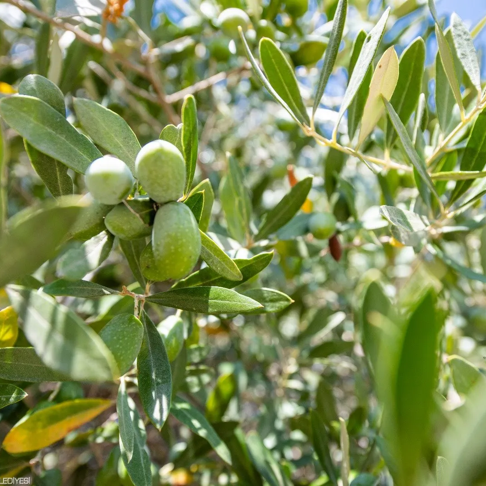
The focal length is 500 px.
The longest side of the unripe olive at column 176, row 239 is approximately 2.1 cm.
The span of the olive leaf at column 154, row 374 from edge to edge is 1.1 cm.
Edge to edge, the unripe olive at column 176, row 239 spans 1.3 cm.
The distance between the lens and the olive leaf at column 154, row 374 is 17.0 cm.
